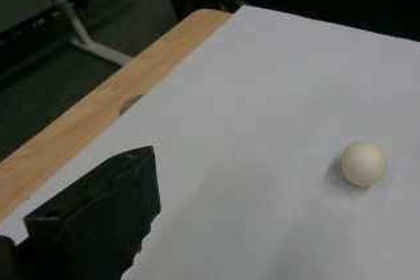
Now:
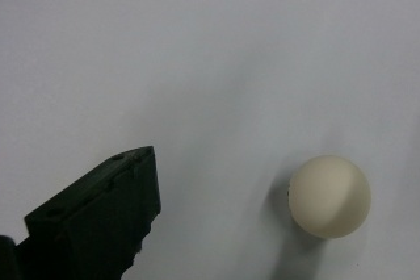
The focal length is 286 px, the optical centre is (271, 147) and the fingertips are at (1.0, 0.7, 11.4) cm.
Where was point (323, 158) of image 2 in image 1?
[360, 143]
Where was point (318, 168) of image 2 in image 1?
[357, 147]
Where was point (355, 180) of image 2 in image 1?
[379, 156]
